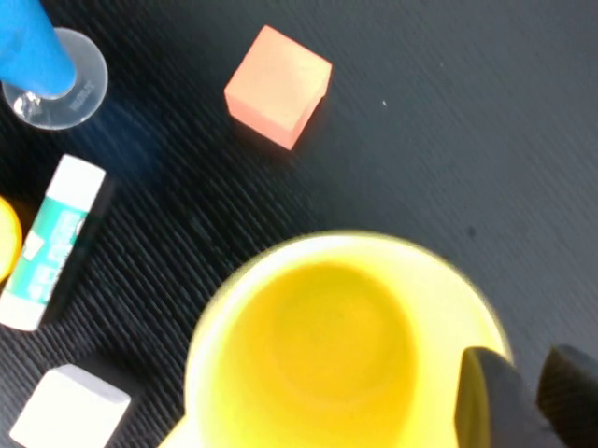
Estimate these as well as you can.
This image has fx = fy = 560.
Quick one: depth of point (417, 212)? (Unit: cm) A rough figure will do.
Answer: 28
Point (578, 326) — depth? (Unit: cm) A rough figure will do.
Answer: 28
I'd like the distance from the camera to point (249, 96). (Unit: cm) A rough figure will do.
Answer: 25
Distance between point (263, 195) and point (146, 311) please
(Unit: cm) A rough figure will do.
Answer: 8
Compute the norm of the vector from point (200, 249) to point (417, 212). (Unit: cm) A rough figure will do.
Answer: 11
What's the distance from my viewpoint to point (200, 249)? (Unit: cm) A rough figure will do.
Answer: 27
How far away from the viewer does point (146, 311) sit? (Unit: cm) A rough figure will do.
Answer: 27
